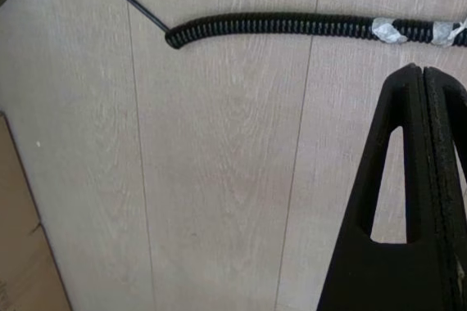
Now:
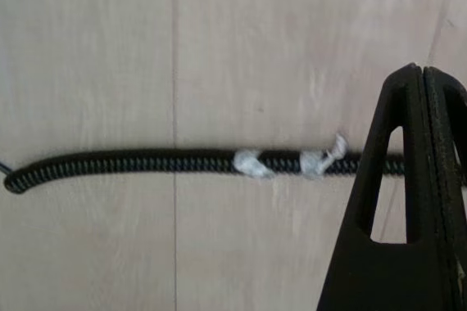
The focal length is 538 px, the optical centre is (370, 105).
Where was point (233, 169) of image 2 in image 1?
[369, 34]
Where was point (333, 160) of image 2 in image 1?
[464, 29]
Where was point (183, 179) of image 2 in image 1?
[319, 46]
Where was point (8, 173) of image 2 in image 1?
[166, 31]
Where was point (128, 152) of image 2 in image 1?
[274, 14]
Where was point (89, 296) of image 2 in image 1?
[219, 158]
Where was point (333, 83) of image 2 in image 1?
out of view
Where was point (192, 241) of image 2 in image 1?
[317, 109]
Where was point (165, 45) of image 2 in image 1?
out of view
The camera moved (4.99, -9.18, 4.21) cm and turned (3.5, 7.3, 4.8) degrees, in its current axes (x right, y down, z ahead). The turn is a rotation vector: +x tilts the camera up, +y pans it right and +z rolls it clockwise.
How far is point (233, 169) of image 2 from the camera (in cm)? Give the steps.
Same point in image 1: (369, 34)
Lens distortion: small
Corrected for the turn = (369, 34) rotated by (-3.5, -7.3, -4.8) degrees = (296, 70)
Parallax in y = 70 − 169 = -99 px
Pixels from centre = 70 − 105 = -35 px
Depth = (focal length × move down − pixels from centre × move ahead) / parallax = (538 × (-9.18) − (-35) × 4.21) / (-99) = (-4938.84 − (-147.35)) / (-99) = -4791.49 / (-99) = 48.4 cm
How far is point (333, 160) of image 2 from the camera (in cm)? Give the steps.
Same point in image 1: (464, 29)
Lens distortion: small
Corrected for the turn = (464, 29) rotated by (-3.5, -7.3, -4.8) degrees = (389, 58)
Parallax in y = 58 − 160 = -102 px
Pixels from centre = 58 − 105 = -47 px
Depth = (focal length × move down − pixels from centre × move ahead) / parallax = (538 × (-9.18) − (-47) × 4.21) / (-102) = (-4938.84 − (-197.87)) / (-102) = -4740.97 / (-102) = 46.5 cm
